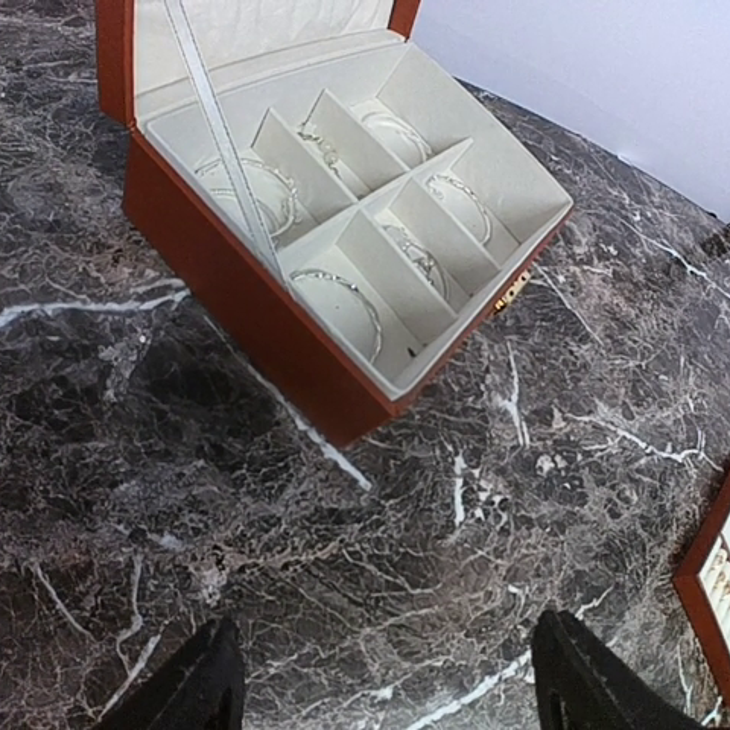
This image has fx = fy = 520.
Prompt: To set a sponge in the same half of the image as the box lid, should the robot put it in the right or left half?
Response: Left.

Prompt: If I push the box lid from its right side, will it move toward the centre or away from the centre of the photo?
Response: Away from the centre.

